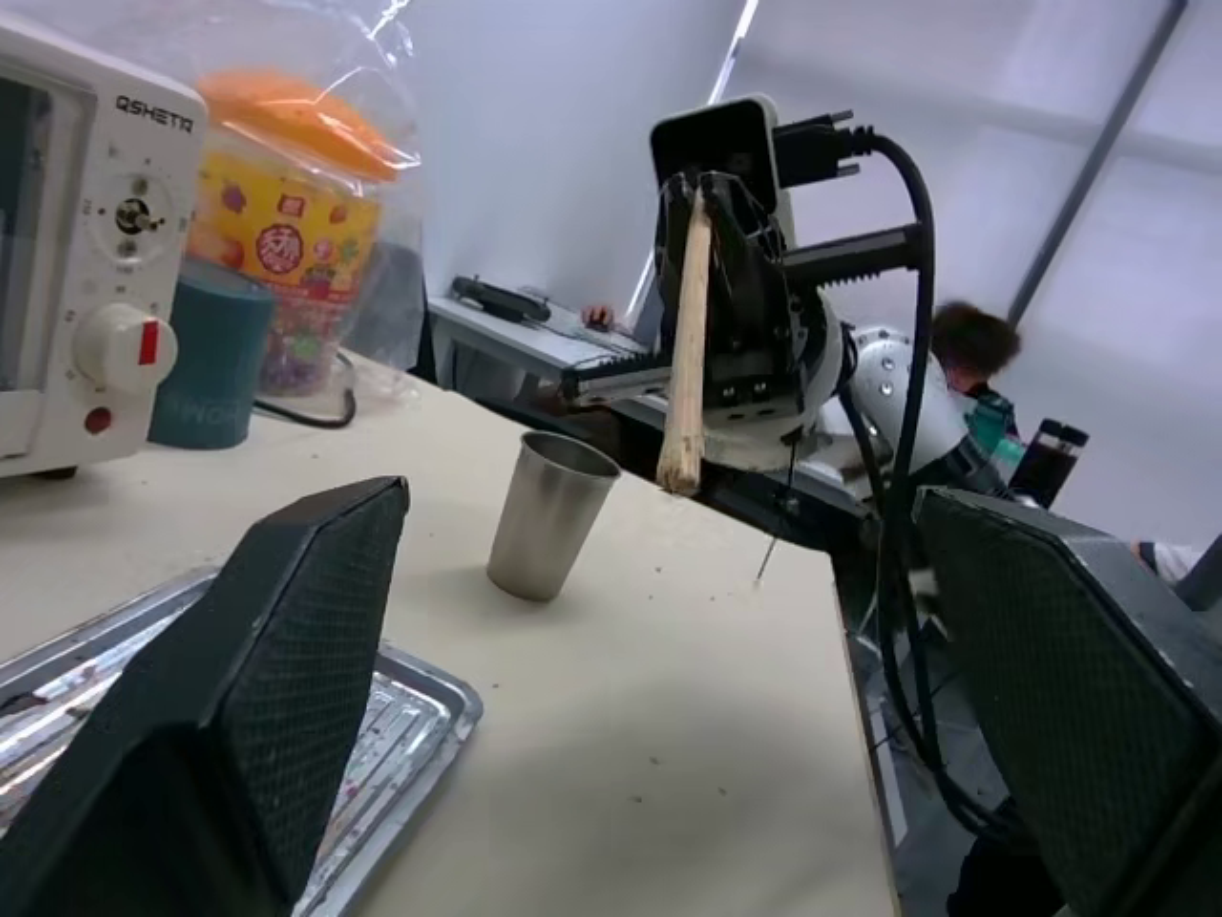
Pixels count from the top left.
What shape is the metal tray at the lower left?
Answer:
Rectangular with rounded corners
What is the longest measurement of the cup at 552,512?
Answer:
Approximately 4.1 inches
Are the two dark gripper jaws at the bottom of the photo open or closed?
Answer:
The gripper is open, with a wide gap between its jaws.
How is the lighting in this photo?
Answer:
The scene is brightly and fairly evenly lit, with some glare on shiny surfaces.
